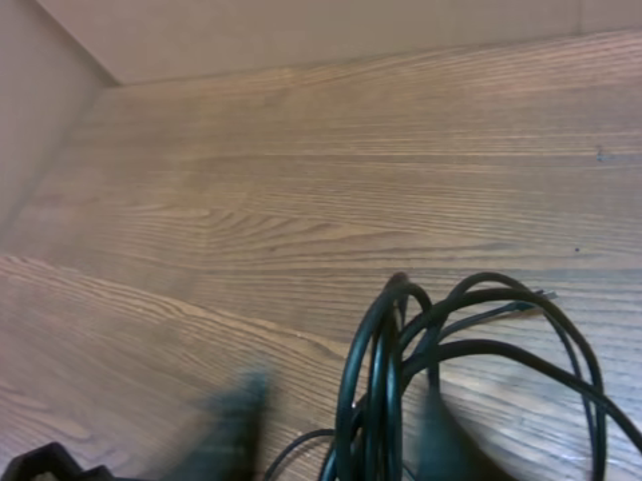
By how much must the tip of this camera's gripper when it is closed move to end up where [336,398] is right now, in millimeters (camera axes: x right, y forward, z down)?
(8, 279, 102)

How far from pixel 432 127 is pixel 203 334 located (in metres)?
0.34

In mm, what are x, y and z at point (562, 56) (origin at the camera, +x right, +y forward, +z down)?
(252, 434, -192)

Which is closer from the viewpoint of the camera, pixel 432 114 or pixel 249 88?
pixel 432 114

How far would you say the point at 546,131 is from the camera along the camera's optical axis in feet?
1.32

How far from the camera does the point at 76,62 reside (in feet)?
2.86

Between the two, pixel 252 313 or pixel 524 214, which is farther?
pixel 252 313

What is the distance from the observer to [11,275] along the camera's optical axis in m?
0.72

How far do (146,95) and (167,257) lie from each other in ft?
1.33

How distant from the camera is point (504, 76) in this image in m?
0.46

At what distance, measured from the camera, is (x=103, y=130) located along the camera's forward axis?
2.709ft

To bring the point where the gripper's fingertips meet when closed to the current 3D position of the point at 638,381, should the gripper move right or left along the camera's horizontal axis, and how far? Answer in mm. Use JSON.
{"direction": "right", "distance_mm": 210}

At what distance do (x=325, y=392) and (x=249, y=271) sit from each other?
0.17 metres

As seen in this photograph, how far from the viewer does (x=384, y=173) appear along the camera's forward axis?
0.47 meters

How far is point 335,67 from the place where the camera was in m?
0.60

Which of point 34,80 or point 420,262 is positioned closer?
point 420,262

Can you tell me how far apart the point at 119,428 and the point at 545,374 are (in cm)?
42.1

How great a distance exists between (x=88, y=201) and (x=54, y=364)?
273mm

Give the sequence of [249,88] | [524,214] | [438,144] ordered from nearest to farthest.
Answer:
[524,214] → [438,144] → [249,88]

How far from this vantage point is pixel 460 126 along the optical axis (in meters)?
0.45

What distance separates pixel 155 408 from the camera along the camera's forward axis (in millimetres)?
459

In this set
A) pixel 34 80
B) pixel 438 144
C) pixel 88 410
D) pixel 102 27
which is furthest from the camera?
pixel 34 80

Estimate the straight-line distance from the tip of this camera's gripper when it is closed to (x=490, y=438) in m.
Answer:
0.27

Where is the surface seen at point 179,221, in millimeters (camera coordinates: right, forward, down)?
(-187, 590, -26)

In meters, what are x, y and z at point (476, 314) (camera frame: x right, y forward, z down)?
(0.129, 0.352, 0.061)

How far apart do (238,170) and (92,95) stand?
20.52 inches

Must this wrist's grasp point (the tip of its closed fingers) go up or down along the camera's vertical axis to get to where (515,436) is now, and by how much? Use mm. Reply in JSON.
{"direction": "down", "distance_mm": 105}
